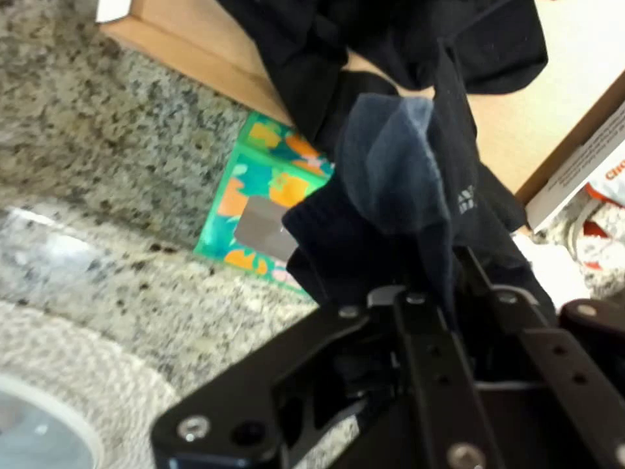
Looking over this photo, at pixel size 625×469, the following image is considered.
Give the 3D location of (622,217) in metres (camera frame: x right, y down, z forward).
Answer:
(0.295, -0.016, 0.433)

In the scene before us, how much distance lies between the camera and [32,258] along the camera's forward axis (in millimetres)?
421

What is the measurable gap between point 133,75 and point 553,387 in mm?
436

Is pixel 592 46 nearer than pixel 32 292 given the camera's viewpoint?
Yes

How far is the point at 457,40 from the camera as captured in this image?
1.170 ft

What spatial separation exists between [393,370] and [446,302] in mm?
24

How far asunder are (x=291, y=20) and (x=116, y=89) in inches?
7.24

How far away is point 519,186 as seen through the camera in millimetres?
442

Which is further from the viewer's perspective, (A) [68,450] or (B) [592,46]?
(A) [68,450]

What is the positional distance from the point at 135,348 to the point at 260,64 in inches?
11.63

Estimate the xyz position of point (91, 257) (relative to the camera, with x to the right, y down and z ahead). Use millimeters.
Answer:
(-182, 19, 412)

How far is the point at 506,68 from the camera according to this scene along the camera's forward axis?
363 mm

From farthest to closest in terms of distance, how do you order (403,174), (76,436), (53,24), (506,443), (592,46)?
(76,436)
(53,24)
(592,46)
(403,174)
(506,443)

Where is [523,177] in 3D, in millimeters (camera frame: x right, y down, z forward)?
(199, -54, 436)

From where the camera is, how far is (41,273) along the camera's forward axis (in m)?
0.431

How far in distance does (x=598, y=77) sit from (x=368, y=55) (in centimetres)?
18.8

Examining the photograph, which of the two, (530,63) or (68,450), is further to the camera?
(68,450)

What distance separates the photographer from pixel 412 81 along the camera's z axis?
38.6 centimetres

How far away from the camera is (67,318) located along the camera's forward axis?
46.5 cm

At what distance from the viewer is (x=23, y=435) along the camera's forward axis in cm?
55.6

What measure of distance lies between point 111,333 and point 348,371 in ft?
1.345

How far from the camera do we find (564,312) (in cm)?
11.8

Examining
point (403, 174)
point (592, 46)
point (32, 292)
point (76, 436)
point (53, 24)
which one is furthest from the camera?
point (76, 436)
